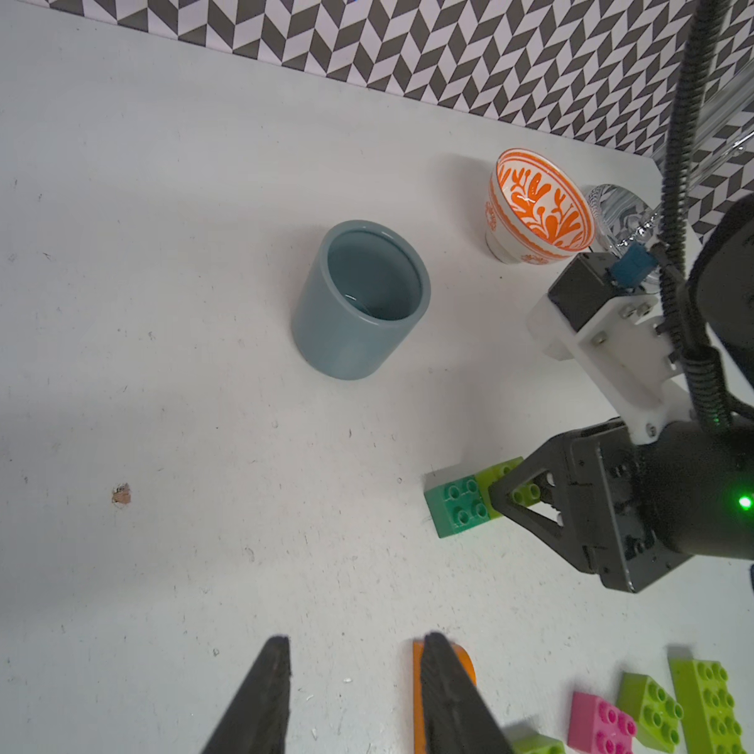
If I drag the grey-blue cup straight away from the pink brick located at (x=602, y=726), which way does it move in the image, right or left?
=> left
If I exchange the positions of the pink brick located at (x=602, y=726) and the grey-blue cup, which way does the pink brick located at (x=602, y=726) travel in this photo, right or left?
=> left
